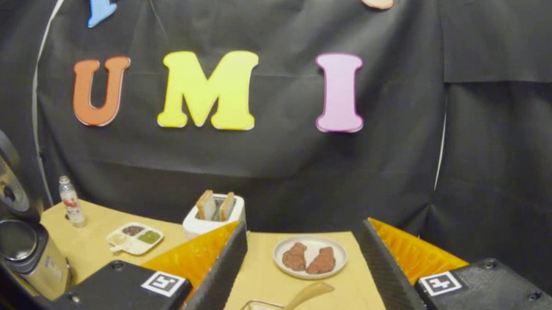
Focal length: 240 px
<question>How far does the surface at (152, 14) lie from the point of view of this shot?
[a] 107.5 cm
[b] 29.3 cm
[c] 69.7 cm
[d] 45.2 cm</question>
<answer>[c]</answer>
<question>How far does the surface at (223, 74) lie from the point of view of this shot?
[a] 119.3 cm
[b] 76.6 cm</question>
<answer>[b]</answer>
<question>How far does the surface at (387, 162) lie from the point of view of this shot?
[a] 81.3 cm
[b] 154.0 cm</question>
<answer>[a]</answer>
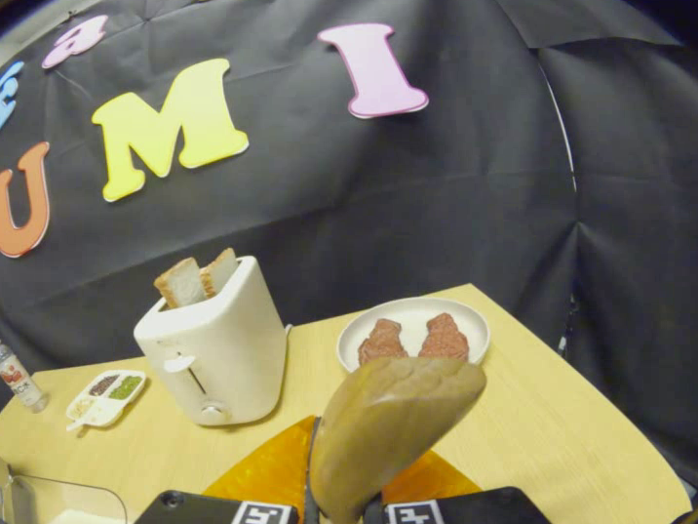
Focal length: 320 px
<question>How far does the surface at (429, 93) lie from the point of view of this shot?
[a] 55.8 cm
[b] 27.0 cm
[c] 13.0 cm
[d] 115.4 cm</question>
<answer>[a]</answer>
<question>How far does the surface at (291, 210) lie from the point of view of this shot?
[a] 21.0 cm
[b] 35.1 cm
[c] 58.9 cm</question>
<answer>[c]</answer>
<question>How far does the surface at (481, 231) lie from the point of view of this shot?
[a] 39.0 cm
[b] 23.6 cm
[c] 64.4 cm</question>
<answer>[c]</answer>
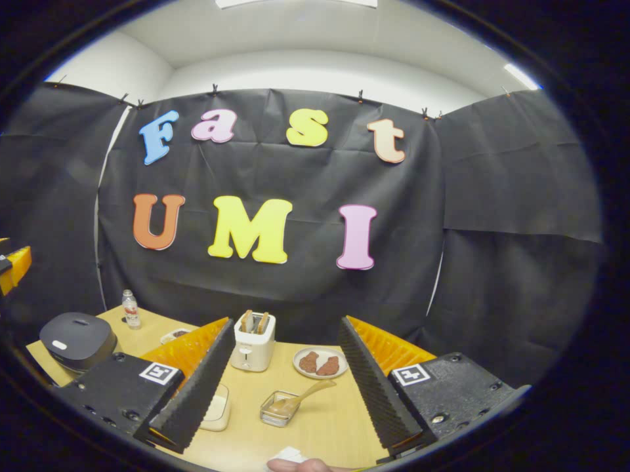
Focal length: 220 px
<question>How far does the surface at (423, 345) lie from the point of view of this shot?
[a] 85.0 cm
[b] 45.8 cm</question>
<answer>[a]</answer>
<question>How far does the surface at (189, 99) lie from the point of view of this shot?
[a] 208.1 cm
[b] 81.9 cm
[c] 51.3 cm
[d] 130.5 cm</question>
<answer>[b]</answer>
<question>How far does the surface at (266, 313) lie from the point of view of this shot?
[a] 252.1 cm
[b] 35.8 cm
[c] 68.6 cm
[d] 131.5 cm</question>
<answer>[c]</answer>
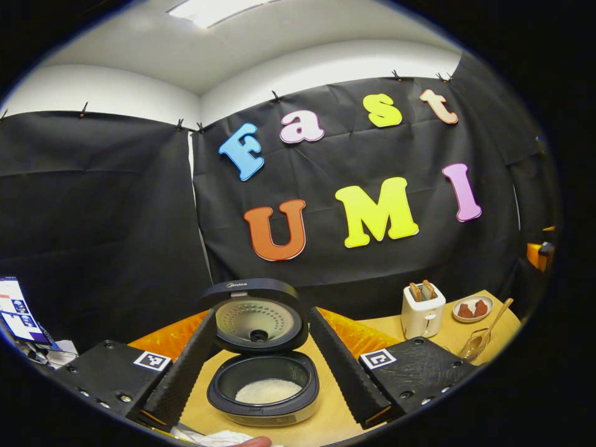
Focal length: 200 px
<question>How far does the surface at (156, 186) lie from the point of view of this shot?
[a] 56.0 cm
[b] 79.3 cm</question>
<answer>[b]</answer>
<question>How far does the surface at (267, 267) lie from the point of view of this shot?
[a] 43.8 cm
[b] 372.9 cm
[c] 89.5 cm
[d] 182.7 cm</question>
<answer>[c]</answer>
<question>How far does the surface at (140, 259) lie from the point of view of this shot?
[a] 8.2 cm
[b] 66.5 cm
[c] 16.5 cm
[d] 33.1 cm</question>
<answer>[b]</answer>
